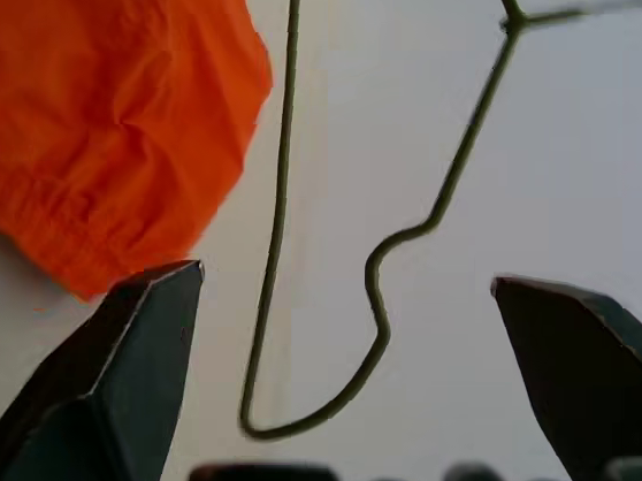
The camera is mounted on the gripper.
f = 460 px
Find the real distance, not the image one, between pixel x=191, y=296 and pixel x=56, y=56.

about 17.3 cm

Which is nearest the camera out of pixel x=89, y=48 and pixel x=544, y=318?

pixel x=544, y=318

is pixel x=191, y=296 nearer to camera compared to pixel x=167, y=160

yep

Say the depth of pixel x=228, y=122.

about 32.5 cm

If I'm looking through this camera, how far away is pixel x=97, y=197?

about 20.9 cm

I'd like the distance from the camera to pixel x=56, y=56.

about 20.7 cm

For the log: distance between pixel x=167, y=160 and pixel x=97, y=197?

about 5.4 cm

